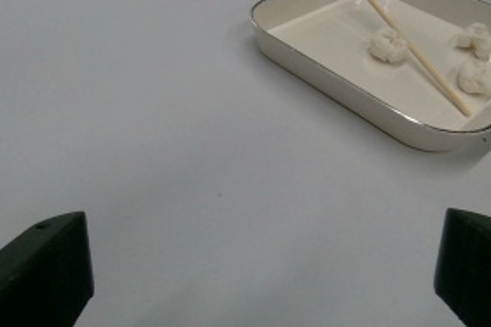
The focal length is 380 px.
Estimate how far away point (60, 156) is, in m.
0.174
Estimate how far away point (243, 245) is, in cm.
15.0
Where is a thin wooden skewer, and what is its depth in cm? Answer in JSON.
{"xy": [430, 69], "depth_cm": 22.5}
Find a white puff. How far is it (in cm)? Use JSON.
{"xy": [388, 48], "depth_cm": 22.7}
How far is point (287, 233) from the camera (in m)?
0.154
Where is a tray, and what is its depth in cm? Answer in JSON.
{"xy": [315, 28], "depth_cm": 25.3}
